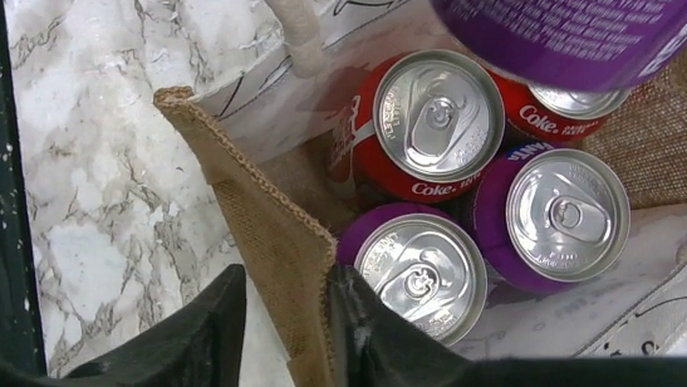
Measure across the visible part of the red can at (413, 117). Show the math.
True size ≈ 5.9 cm
Endpoints: (409, 54), (420, 201)
Size in pixels = sqrt((420 - 409)^2 + (201 - 54)^2) = 147 px
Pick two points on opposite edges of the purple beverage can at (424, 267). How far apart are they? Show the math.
True size ≈ 6.1 cm
Endpoints: (366, 212), (478, 318)
Size in pixels = sqrt((478 - 366)^2 + (318 - 212)^2) = 154 px
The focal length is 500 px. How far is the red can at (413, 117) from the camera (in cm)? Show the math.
Distance from the camera = focal length * true size / size in pixels = 500 * 5.9 / 147 = 20.1 cm
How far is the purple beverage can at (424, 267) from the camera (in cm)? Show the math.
Distance from the camera = focal length * true size / size in pixels = 500 * 6.1 / 154 = 19.8 cm
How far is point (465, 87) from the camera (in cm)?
19.7
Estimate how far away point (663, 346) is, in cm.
15.9
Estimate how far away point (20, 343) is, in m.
0.283
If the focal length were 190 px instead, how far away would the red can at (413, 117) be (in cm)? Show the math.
Distance from the camera = focal length * true size / size in pixels = 190 * 5.9 / 147 = 7.6 cm
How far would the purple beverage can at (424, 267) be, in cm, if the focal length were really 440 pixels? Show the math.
Distance from the camera = focal length * true size / size in pixels = 440 * 6.1 / 154 = 17.4 cm
